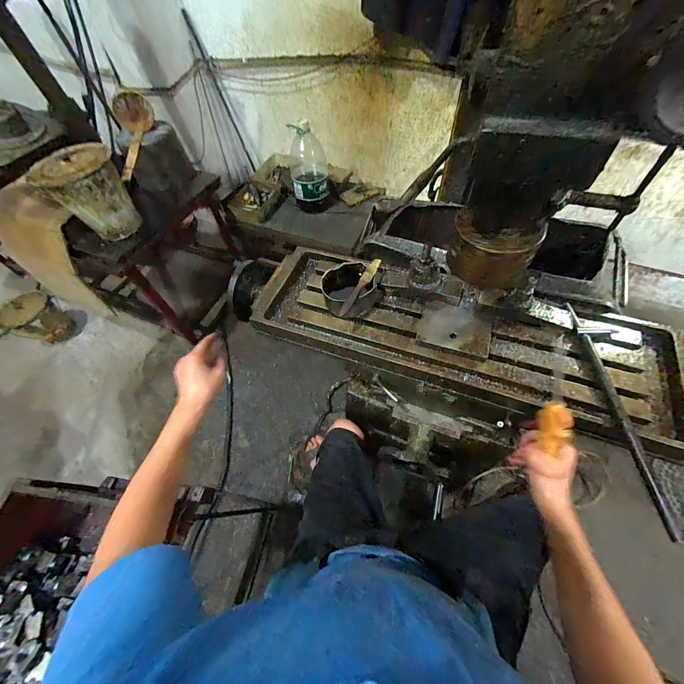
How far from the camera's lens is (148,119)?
1.244m

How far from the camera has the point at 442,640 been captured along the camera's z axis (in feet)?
0.862

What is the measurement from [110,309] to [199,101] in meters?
1.276

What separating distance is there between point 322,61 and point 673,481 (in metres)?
2.313

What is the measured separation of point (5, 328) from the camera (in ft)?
5.270

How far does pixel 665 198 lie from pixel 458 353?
4.807ft

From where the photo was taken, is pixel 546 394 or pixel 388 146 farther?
pixel 388 146

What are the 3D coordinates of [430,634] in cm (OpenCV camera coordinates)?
(7.8, 25.8, 26.7)

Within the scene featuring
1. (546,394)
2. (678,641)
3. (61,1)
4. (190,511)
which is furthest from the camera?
(61,1)

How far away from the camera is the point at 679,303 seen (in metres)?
1.590

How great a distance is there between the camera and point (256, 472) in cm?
133.0

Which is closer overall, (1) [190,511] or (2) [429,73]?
(1) [190,511]

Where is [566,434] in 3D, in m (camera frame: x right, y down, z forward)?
(0.292, 0.120, 0.394)

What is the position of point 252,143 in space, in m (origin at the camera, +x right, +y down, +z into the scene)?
(-0.552, -1.222, 1.864)

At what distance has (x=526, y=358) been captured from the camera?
54.6cm

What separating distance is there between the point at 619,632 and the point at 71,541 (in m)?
0.831

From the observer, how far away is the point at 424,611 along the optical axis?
31.0cm

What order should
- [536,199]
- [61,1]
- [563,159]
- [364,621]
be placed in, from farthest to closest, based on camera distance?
1. [61,1]
2. [536,199]
3. [563,159]
4. [364,621]

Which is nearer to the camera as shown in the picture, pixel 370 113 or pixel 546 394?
pixel 546 394

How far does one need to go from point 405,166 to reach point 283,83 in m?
0.742

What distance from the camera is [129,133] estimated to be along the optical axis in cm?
125.2

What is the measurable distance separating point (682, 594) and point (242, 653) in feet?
5.859

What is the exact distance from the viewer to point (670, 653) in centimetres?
113.6
